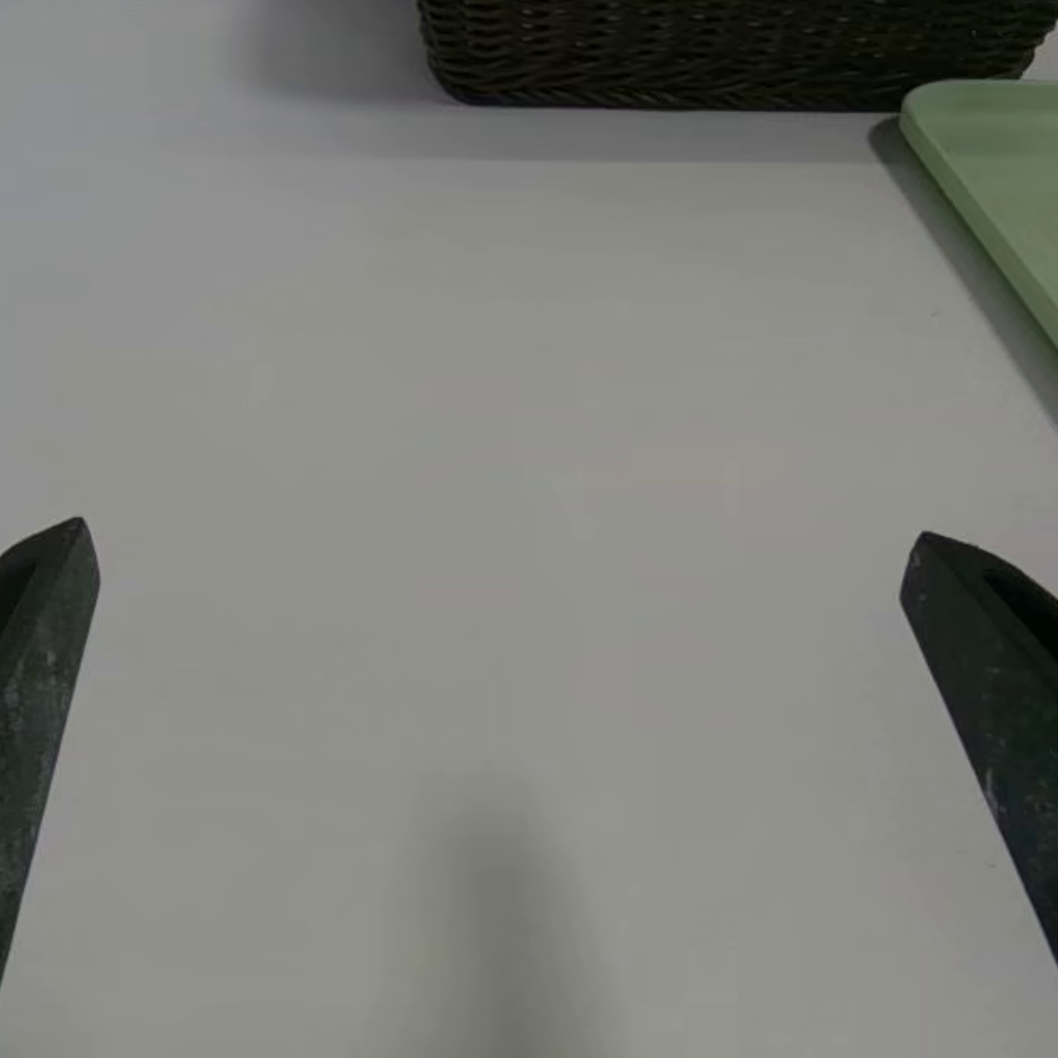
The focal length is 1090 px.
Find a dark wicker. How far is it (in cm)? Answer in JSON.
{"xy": [590, 41], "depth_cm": 41.0}
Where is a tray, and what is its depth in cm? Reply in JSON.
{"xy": [1018, 142], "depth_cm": 40.6}
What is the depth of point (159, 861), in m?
0.195
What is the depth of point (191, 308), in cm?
32.8
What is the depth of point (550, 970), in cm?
18.0
